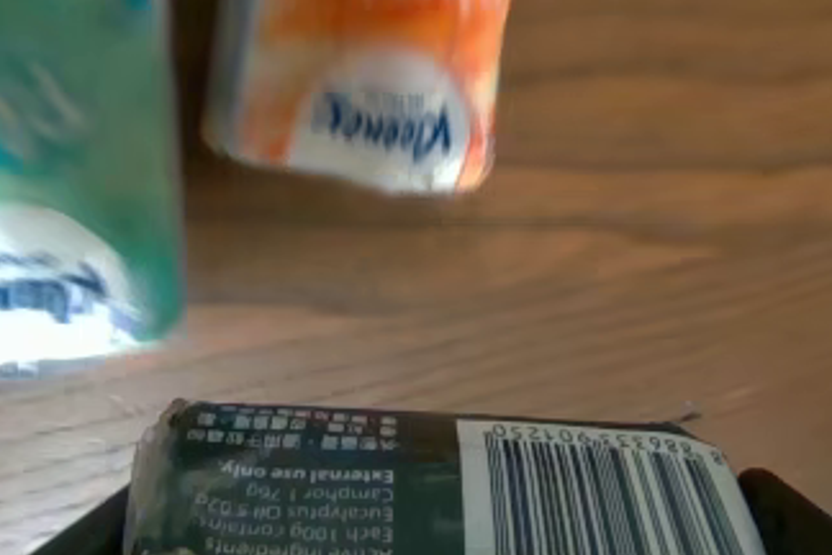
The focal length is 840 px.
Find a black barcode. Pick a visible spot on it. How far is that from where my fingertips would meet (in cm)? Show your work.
Where the fingertips would meet: at (431, 523), depth ~ 9.5 cm
Black barcode: at (607, 507), depth ~ 7.3 cm
Forward = object depth - fingertip depth = 7.3 - 9.5 = -2.2 cm
Right of the fingertips ~ 1.6 cm
Down from the fingertips ~ -0.9 cm
Total distance = sqrt(forward**2 + right**2 + down**2) = sqrt((-2.2)**2 + 1.6**2 + (-0.9)**2) = 2.9 cm
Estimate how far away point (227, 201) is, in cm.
17.3
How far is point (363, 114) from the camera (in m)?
0.152
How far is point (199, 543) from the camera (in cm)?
6.6
